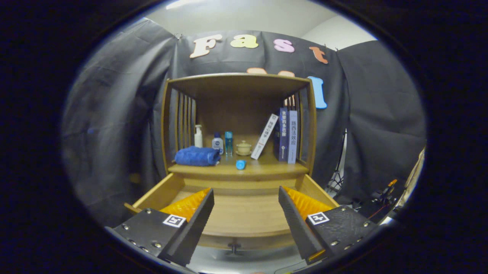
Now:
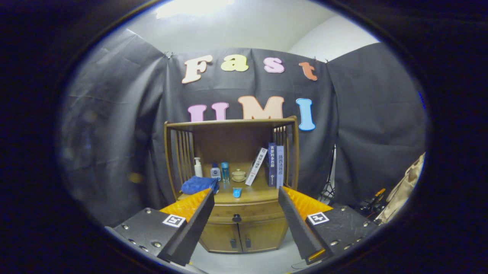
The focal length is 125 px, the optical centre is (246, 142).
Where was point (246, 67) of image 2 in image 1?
[256, 44]
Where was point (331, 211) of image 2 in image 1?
on the gripper
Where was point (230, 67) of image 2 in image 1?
[239, 44]
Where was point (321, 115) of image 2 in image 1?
[333, 96]
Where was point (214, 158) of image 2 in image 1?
[217, 130]
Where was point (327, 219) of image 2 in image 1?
on the gripper
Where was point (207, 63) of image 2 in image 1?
[216, 41]
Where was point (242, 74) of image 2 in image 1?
[251, 50]
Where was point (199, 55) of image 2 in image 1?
[208, 35]
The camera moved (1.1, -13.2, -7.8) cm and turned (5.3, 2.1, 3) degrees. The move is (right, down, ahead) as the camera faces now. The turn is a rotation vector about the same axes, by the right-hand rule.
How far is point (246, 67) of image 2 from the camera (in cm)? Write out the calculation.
In image 1: (256, 44)
Lens distortion: too large to triangulate
Depth by eye ~ 91.7 cm
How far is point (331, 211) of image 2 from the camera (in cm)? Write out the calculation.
In image 1: it moves with the camera, so can't triangulate
Depth by eye ~ 6.6 cm
